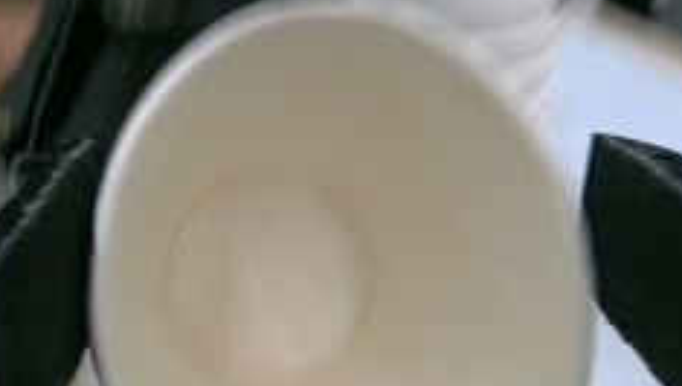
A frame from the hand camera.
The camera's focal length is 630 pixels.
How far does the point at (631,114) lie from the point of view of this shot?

0.518m.

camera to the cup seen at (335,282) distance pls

0.130m.

